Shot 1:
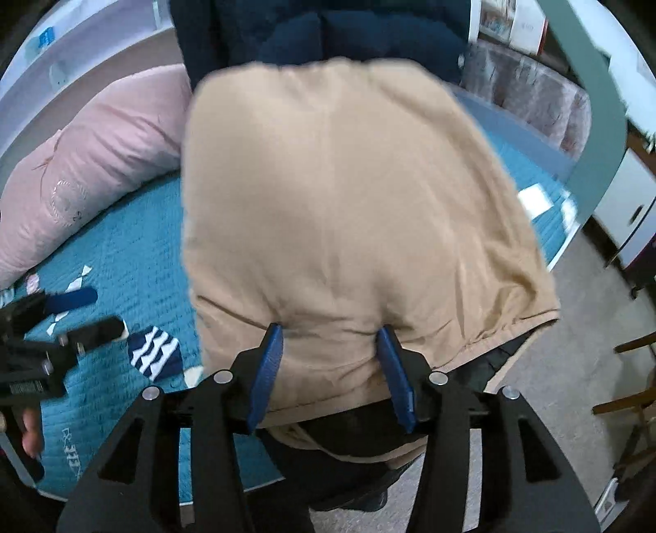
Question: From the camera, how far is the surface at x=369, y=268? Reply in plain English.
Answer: From where the picture was taken, the surface at x=369, y=268 is about 11.6 cm away.

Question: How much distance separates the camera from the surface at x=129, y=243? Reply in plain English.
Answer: Relative to the camera, the surface at x=129, y=243 sits at a depth of 31.4 cm.

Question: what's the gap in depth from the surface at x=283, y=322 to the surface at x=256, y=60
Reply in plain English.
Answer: Measured from the camera, the surface at x=256, y=60 sits behind the surface at x=283, y=322 by 13.3 cm.

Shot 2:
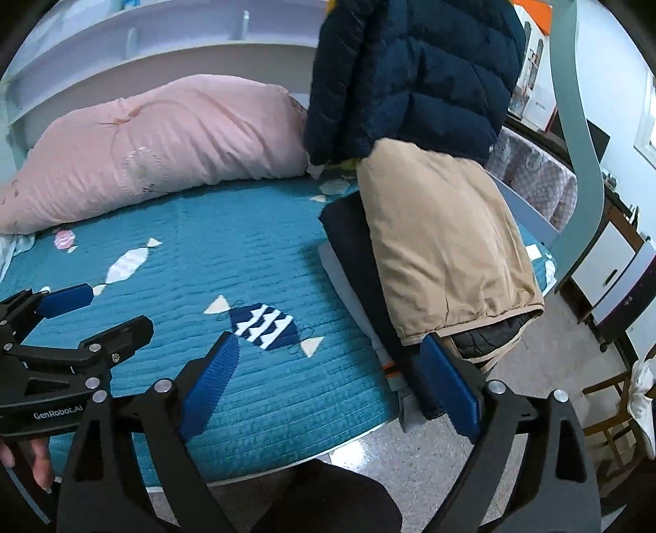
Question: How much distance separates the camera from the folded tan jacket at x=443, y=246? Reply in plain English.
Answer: The camera sees the folded tan jacket at x=443, y=246 at a depth of 22.9 cm.

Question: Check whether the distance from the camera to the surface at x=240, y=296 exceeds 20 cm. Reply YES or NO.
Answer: YES.

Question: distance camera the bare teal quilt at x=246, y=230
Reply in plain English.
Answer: The camera is separated from the bare teal quilt at x=246, y=230 by 44.7 cm.

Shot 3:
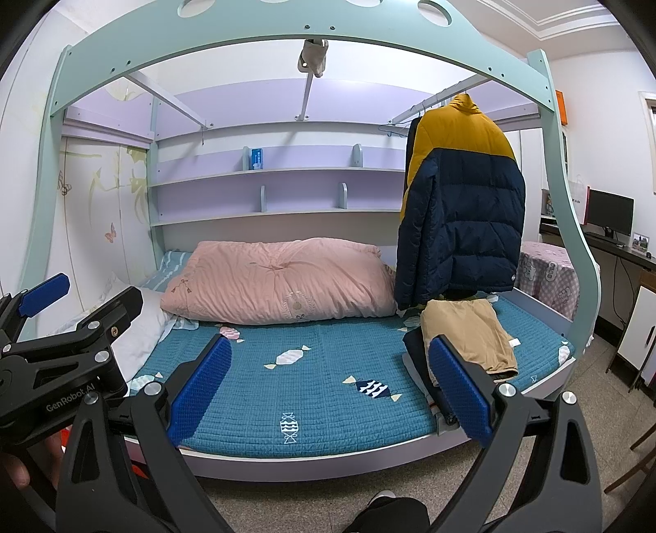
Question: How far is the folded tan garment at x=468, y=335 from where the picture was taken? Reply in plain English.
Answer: The estimated depth of the folded tan garment at x=468, y=335 from the camera is 53.9 cm.

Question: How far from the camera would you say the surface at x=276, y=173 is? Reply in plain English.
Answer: The distance between the lens and the surface at x=276, y=173 is 132.7 cm.

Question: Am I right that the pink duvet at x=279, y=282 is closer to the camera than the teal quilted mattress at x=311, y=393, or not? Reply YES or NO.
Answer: NO.

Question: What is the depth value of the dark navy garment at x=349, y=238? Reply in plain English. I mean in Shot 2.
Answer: The estimated depth of the dark navy garment at x=349, y=238 from the camera is 31.5 cm.

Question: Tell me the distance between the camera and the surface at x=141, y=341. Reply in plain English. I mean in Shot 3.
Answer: In camera coordinates, the surface at x=141, y=341 has a depth of 67.4 cm.

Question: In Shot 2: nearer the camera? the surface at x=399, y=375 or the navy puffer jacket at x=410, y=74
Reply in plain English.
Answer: The nearer to the camera, of the surface at x=399, y=375 and the navy puffer jacket at x=410, y=74, is the surface at x=399, y=375.

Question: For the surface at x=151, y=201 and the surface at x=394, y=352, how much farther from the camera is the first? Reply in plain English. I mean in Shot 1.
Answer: The camera's distance to the surface at x=151, y=201 is greater than its distance to the surface at x=394, y=352 by 27.9 cm.

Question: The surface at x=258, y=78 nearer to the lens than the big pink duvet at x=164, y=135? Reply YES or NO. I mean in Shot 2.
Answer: NO.

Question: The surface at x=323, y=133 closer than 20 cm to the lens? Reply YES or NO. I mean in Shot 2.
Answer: NO.

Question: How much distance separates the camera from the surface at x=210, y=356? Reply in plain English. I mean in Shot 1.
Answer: The depth of the surface at x=210, y=356 is 11.9 cm.

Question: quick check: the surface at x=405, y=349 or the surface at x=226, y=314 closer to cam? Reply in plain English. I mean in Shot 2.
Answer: Depth-wise, of the surface at x=405, y=349 and the surface at x=226, y=314, the nearer is the surface at x=405, y=349.

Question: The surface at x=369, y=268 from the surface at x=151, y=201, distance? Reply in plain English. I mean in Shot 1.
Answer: As the crow flies, the surface at x=369, y=268 to the surface at x=151, y=201 is 44.4 cm.

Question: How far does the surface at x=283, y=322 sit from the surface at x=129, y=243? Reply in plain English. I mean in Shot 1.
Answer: The 3D distance between the surface at x=129, y=243 and the surface at x=283, y=322 comes to 36.1 cm.

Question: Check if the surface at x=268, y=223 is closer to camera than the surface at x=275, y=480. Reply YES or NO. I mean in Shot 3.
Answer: NO.

